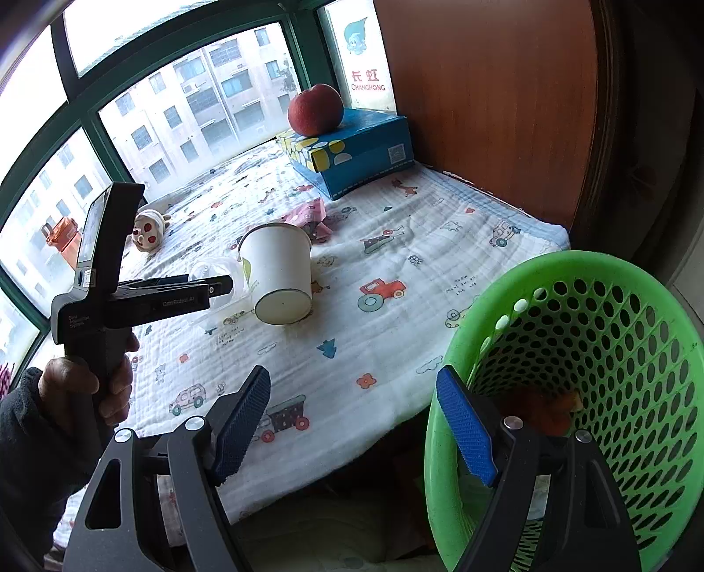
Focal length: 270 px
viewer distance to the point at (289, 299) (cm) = 23
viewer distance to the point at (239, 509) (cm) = 15
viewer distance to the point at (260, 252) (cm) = 24
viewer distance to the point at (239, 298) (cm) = 26
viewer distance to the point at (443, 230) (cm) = 28
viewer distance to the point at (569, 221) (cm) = 22
